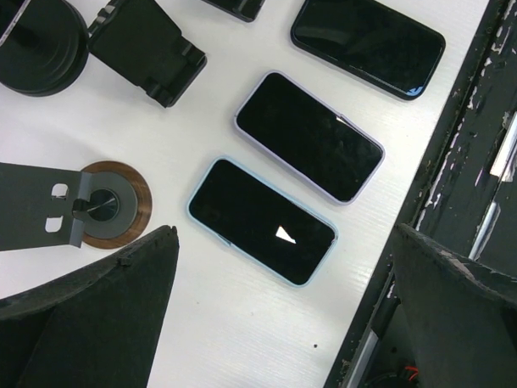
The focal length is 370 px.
With 10 centimeters more along my pointing direction, would I still be short of the flat black plate at (2, 205)? Answer: no
teleop check: sideways distance from claw to the flat black plate at (2, 205) (cm)? Reply in plain English. Answer: For the fingers to line up with the flat black plate at (2, 205), the hand should shift 21.0 centimeters left.
